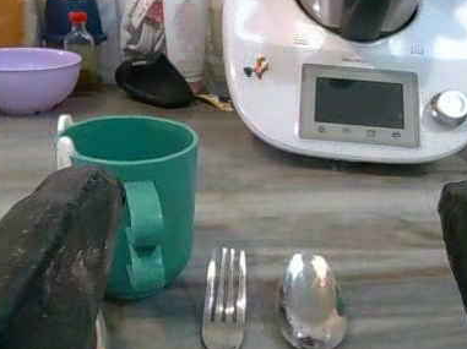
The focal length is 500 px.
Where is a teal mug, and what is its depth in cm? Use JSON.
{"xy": [147, 167], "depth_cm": 24.8}
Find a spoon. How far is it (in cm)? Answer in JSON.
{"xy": [313, 320], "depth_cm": 26.7}
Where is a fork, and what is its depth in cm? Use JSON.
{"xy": [226, 279], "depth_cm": 30.6}
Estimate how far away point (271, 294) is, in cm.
30.3
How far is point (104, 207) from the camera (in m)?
0.09
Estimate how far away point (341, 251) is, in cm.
35.6
